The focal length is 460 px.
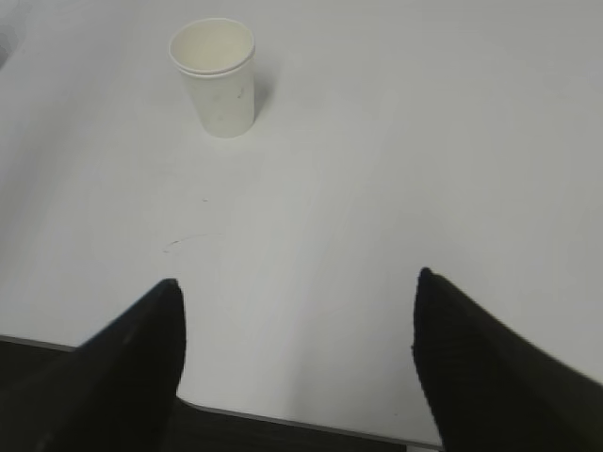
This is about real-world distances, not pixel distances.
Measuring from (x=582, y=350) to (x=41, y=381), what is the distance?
36.4 cm

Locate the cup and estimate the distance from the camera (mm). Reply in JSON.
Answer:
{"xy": [216, 78], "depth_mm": 384}

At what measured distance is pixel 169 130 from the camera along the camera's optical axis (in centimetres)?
46.3

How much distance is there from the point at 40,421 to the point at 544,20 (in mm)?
646

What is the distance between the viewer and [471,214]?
1.324 ft

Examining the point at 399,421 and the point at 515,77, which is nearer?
the point at 399,421

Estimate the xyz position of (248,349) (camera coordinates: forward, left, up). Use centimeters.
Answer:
(33.9, 4.1, -10.3)

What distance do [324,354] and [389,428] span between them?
0.064 metres

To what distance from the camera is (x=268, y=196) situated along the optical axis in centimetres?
41.6

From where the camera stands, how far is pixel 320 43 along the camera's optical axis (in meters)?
0.539

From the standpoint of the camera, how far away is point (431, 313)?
4.34 inches

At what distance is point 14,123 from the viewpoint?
0.468 metres

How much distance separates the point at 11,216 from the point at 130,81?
187mm

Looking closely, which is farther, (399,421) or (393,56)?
(393,56)

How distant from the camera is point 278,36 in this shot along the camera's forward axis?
54.8 centimetres

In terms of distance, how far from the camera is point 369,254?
1.253ft

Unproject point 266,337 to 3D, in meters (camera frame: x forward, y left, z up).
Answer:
(0.344, 0.028, -0.096)
